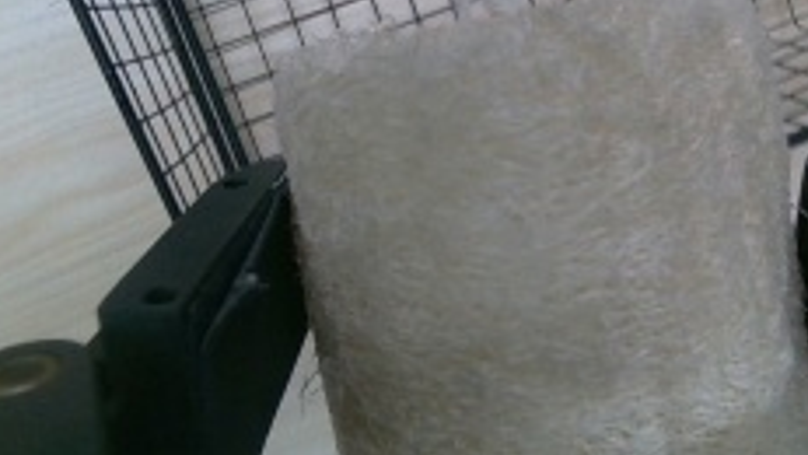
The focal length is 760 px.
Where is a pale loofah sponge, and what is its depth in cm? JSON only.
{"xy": [536, 152], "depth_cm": 7.5}
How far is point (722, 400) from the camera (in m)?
0.08
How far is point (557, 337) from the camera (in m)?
0.08
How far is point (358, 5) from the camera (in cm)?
24.9
